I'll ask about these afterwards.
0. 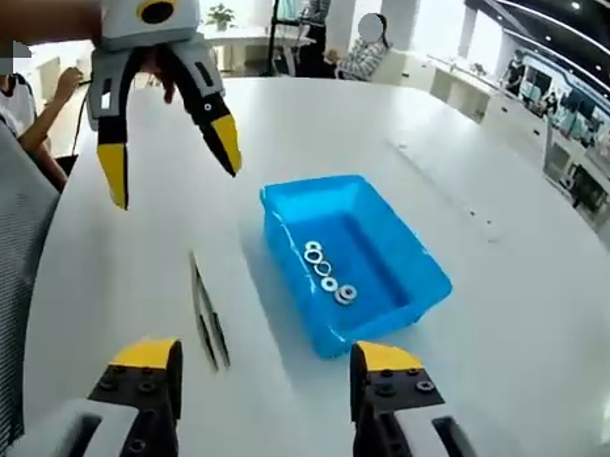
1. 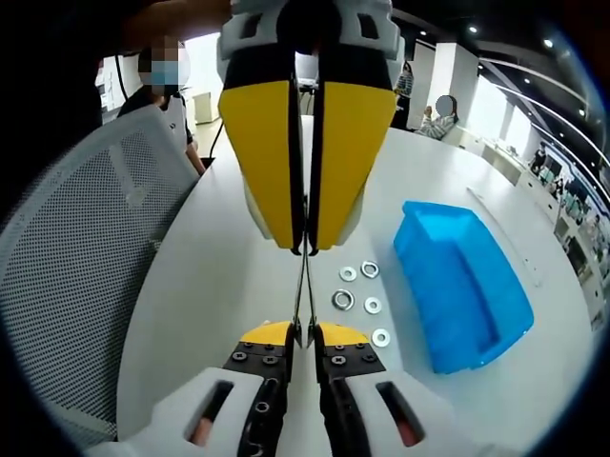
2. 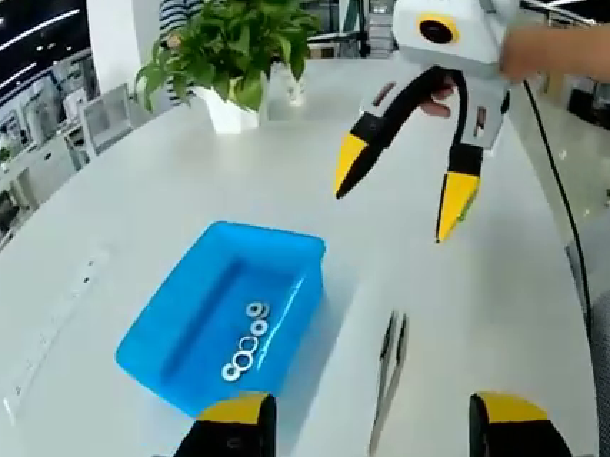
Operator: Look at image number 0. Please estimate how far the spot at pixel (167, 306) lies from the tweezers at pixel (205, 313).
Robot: They're about 0.035 m apart.
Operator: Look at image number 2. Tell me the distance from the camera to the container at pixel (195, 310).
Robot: 0.266 m from the camera.
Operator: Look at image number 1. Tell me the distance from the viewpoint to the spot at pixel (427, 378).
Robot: I'd say 0.108 m.
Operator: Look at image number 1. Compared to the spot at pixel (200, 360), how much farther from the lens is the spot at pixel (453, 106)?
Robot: Approximately 1.151 m.
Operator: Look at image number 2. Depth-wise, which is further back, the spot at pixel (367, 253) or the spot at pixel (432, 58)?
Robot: The spot at pixel (367, 253) is the more distant one.
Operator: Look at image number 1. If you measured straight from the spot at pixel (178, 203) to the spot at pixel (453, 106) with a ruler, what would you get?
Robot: ~2.237 m
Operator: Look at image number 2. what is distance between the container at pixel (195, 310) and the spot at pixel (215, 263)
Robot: I'd say 0.051 m.
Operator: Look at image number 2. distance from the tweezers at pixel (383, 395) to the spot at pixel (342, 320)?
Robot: That's roughly 0.075 m.
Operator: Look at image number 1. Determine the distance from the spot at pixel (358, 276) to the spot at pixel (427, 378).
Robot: Estimated: 0.116 m.
